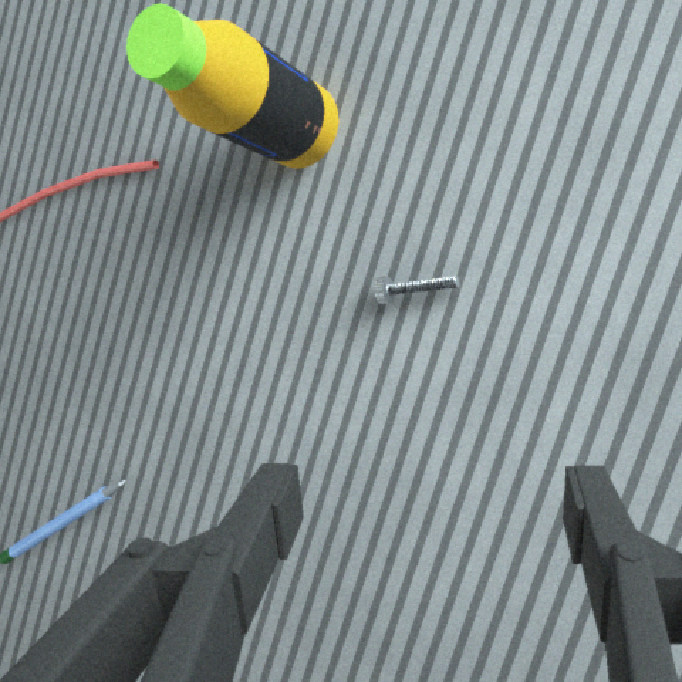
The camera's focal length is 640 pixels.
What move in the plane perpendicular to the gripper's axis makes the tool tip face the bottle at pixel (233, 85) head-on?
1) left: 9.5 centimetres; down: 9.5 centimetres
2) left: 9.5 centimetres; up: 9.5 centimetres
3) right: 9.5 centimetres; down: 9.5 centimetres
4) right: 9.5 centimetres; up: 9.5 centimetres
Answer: 2) left: 9.5 centimetres; up: 9.5 centimetres
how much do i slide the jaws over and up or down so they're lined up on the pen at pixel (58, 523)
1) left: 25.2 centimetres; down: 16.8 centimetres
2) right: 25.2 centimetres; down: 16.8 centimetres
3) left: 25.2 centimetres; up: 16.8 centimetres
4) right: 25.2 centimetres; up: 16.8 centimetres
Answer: 1) left: 25.2 centimetres; down: 16.8 centimetres
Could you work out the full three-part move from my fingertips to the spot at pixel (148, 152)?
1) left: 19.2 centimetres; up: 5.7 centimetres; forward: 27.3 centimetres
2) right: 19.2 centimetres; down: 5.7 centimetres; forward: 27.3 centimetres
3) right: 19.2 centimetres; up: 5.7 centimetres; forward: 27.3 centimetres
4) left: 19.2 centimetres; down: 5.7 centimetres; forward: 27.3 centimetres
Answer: 1) left: 19.2 centimetres; up: 5.7 centimetres; forward: 27.3 centimetres
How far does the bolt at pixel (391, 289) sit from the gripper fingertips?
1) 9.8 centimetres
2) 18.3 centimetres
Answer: 2) 18.3 centimetres
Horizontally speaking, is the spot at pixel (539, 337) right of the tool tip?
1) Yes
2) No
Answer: 1) Yes
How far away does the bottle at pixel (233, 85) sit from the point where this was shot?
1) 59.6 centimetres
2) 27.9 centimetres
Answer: 2) 27.9 centimetres
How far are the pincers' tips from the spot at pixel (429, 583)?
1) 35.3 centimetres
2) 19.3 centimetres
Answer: 2) 19.3 centimetres
